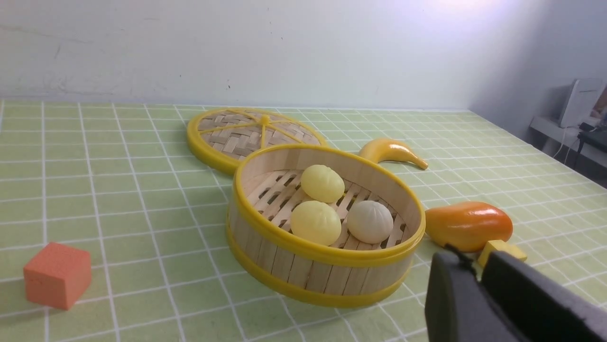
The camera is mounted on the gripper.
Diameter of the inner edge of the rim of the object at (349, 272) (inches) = 9
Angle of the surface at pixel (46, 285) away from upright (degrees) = 2
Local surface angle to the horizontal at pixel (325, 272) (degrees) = 89
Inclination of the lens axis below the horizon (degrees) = 28
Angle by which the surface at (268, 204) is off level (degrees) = 5
